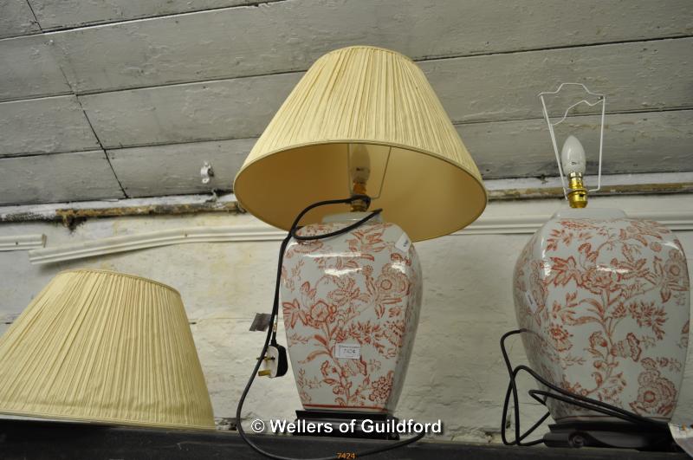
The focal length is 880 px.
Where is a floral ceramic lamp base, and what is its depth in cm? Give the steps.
Position in the image: (352, 315)
Opposite edges: (346, 409), (355, 213)
Apparent span = √((355 - 346)² + (409 - 213)²) = 196 px
Physical span ≈ 31.1 cm
Depth = focal length × physical span / apparent span = 880 × 31.1 / 196 = 139.6 cm
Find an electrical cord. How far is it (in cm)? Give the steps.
Position in the image: (554, 396)
Opposite edges: (506, 391), (667, 425)
Apparent span = √((667 - 506)² + (425 - 391)²) = 165 px
Physical span ≈ 24.4 cm
Depth = focal length × physical span / apparent span = 880 × 24.4 / 165 = 130.1 cm
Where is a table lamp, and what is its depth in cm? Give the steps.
Position in the image: (377, 256)
Opposite edges: (346, 410), (369, 46)
Apparent span = √((369 - 346)² + (410 - 46)²) = 365 px
Physical span ≈ 58.4 cm
Depth = focal length × physical span / apparent span = 880 × 58.4 / 365 = 140.8 cm
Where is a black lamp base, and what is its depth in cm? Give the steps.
Position in the image: (610, 436)
Opposite edges: (546, 434), (672, 439)
Apparent span = √((672 - 546)² + (439 - 434)²) = 126 px
Physical span ≈ 18.7 cm
Depth = focal length × physical span / apparent span = 880 × 18.7 / 126 = 130.6 cm
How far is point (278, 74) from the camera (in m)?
1.870
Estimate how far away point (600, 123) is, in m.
1.836
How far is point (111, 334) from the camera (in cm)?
147.5
